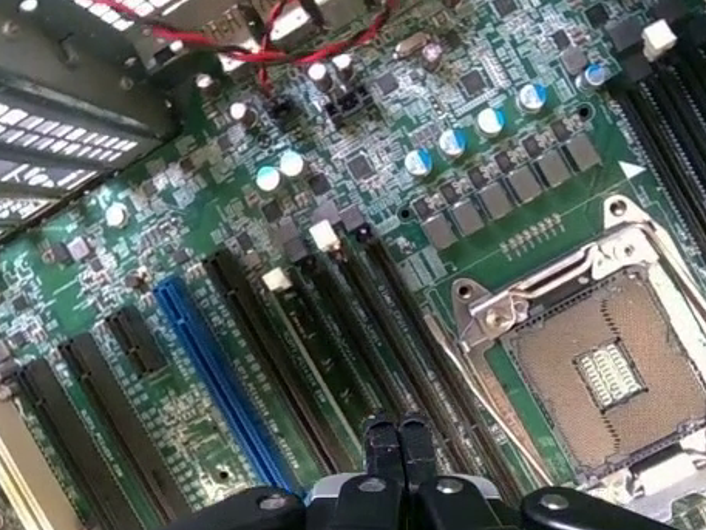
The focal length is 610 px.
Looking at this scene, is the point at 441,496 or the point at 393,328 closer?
the point at 441,496

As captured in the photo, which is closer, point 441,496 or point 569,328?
point 441,496

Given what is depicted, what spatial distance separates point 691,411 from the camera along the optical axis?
7.83 inches

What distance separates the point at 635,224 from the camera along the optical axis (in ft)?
0.64

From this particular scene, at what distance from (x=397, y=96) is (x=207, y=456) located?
144 millimetres

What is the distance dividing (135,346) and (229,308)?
0.04 metres

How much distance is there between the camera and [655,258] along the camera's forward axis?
0.649 feet

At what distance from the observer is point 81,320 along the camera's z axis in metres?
0.22

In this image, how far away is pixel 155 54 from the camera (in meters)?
0.18

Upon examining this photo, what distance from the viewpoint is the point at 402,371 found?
0.672 ft

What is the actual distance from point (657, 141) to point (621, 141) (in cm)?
1.0

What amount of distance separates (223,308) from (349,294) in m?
0.05

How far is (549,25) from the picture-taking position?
0.20 m

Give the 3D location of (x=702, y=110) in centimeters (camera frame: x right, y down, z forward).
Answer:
(11.1, -4.9, 19.2)

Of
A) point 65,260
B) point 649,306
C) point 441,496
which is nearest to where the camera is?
point 441,496

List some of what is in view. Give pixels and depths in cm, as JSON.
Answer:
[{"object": "green motherboard", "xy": [476, 150], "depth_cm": 20.2}]

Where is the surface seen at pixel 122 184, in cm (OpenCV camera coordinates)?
(-8.2, -2.9, 21.6)

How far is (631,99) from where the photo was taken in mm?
192
